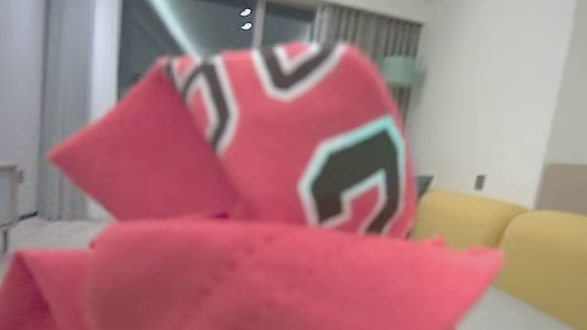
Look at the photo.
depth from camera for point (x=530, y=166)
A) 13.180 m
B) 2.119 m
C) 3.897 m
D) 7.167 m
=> B
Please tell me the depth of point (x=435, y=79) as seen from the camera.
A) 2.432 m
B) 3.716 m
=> B
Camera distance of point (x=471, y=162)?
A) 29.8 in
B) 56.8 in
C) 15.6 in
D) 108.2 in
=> D
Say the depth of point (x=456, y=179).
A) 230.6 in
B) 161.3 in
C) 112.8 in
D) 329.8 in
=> C
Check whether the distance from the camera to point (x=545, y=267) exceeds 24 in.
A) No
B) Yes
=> B
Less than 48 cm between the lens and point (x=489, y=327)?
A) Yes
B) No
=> B
